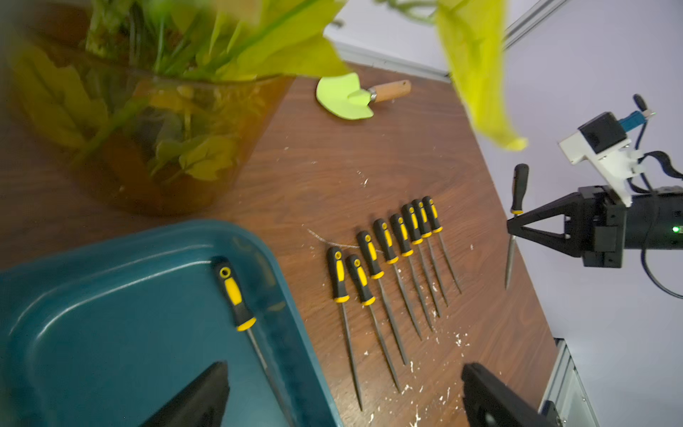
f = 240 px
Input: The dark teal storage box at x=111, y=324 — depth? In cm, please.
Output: about 17.6 cm
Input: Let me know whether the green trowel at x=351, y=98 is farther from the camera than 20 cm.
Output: yes
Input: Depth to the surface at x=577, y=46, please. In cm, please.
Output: about 51.7 cm
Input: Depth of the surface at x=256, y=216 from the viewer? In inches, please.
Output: about 10.2 in
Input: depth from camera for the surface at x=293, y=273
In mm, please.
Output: about 266 mm
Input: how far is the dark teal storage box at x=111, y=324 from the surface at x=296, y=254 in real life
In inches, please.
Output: about 6.2 in
